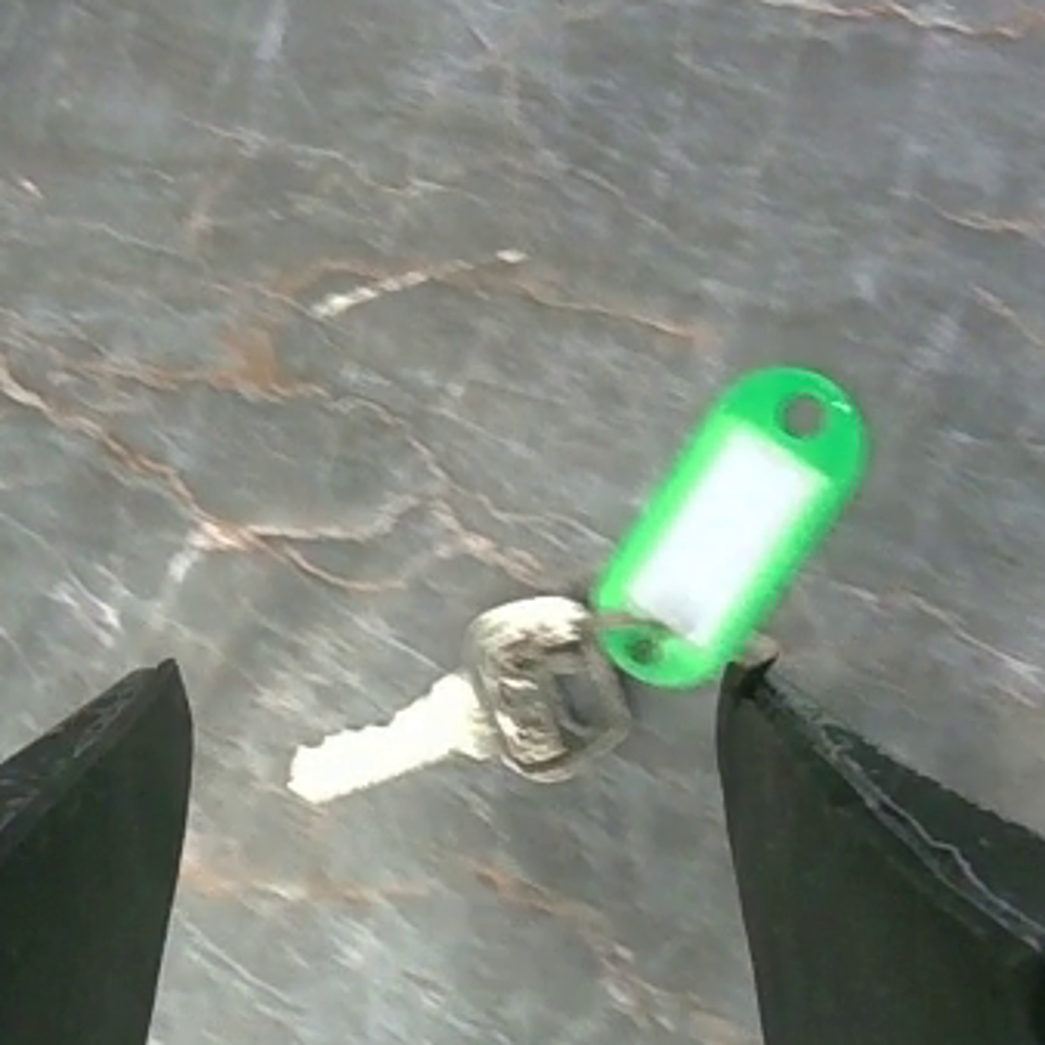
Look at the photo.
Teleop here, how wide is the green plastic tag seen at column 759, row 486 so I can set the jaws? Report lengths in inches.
0.9in

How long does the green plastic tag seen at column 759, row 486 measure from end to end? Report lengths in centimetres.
4.9cm

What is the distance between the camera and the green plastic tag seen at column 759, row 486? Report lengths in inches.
7.2in

